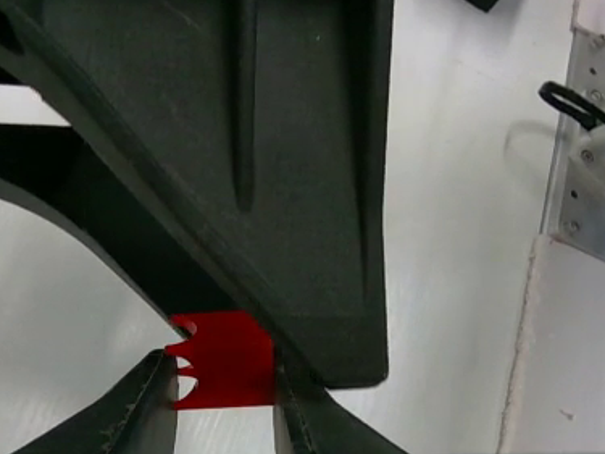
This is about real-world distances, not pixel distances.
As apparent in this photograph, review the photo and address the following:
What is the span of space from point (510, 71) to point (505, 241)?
14.8 centimetres

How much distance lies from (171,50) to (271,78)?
0.02 metres

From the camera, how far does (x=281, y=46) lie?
0.377 ft

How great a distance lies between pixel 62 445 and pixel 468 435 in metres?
0.35

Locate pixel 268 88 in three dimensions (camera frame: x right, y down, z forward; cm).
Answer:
(-0.6, -2.4, 11.2)

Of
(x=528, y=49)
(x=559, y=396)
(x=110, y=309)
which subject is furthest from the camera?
(x=528, y=49)

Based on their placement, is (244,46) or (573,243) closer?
(244,46)

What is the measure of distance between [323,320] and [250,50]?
4.6 cm

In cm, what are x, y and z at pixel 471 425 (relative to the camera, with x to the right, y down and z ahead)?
(10.6, 12.5, 39.7)

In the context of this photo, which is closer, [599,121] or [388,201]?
[388,201]

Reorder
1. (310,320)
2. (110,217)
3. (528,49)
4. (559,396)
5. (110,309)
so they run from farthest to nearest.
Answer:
1. (528,49)
2. (559,396)
3. (110,309)
4. (110,217)
5. (310,320)

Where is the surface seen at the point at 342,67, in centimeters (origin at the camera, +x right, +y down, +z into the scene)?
(0.7, -2.8, 11.6)

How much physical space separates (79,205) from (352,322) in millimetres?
92

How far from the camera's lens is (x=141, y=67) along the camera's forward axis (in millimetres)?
106

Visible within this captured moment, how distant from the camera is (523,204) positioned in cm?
47.8

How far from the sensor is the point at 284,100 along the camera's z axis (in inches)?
4.41

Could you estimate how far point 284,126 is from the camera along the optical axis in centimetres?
11.1

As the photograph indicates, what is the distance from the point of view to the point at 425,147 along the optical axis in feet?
1.54

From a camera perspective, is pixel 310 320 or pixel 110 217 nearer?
pixel 310 320

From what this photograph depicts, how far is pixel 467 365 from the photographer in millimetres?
412

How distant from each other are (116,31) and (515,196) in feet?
1.36

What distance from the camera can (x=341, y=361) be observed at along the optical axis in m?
0.10

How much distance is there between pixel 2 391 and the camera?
0.32 meters
